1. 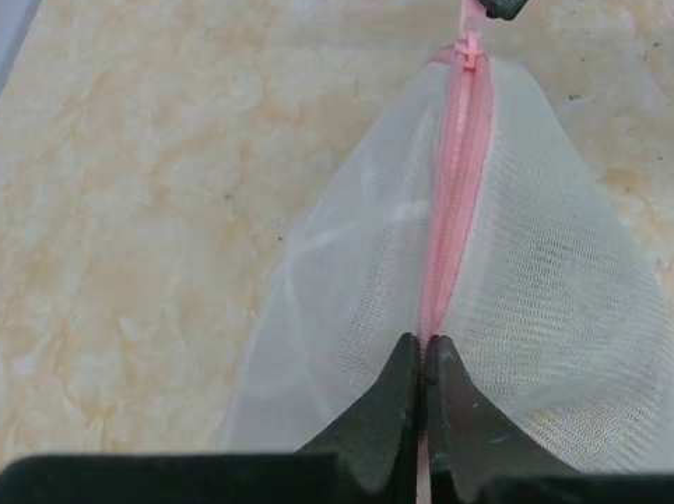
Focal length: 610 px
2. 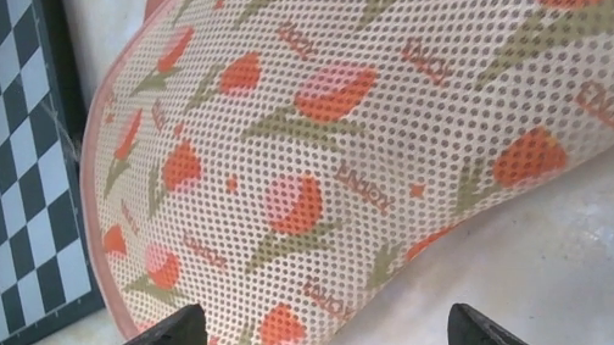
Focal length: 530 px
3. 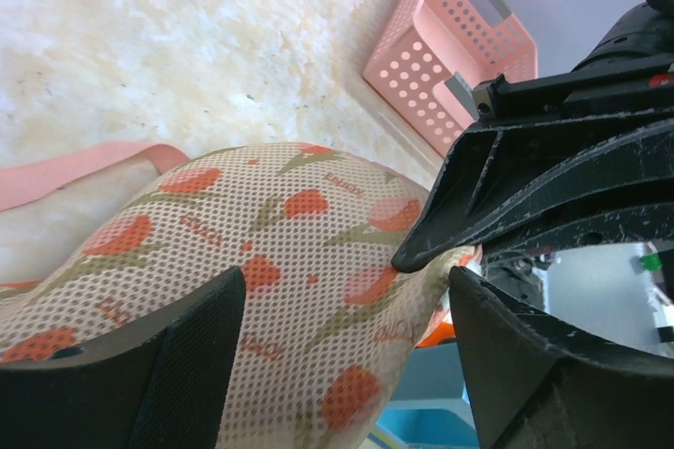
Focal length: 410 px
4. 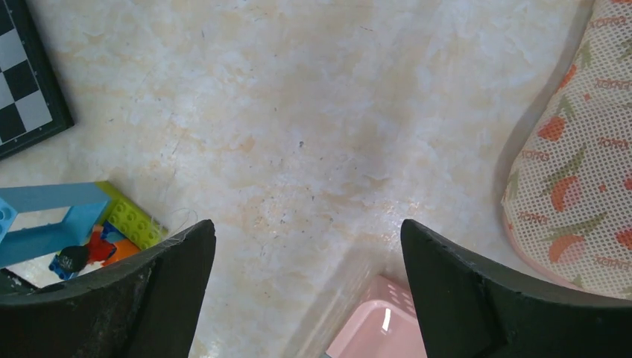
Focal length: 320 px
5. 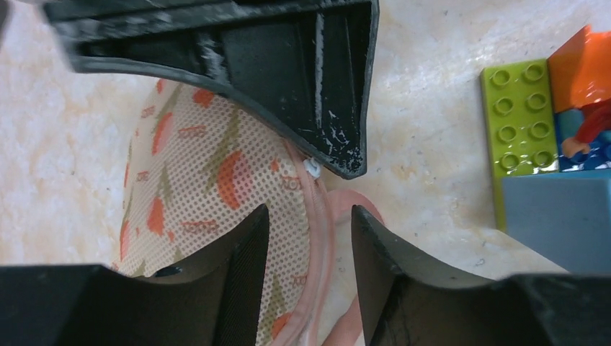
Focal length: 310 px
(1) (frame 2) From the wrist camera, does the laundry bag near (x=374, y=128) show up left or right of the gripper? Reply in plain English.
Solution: Confirmed: right.
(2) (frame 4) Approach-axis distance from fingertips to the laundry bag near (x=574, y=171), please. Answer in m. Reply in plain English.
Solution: Around 0.091 m to go.
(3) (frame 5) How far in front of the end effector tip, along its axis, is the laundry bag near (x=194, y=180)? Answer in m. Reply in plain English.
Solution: Looks like 0.026 m.
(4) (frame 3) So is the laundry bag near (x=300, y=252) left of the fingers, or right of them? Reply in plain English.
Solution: For the laundry bag near (x=300, y=252), it's left.
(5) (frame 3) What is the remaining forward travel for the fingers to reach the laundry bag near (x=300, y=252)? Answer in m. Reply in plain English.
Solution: Roughly 0.028 m.
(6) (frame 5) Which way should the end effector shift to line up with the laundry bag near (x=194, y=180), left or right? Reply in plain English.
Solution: From what I can see, left.
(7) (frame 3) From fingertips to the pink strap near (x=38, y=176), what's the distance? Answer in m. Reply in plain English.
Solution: The gap is 0.177 m.
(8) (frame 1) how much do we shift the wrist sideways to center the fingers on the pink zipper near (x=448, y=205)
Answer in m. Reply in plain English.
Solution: Something like 0.005 m to the right.
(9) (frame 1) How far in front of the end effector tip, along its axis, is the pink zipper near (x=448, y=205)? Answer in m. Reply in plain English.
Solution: The pink zipper near (x=448, y=205): 0.021 m.
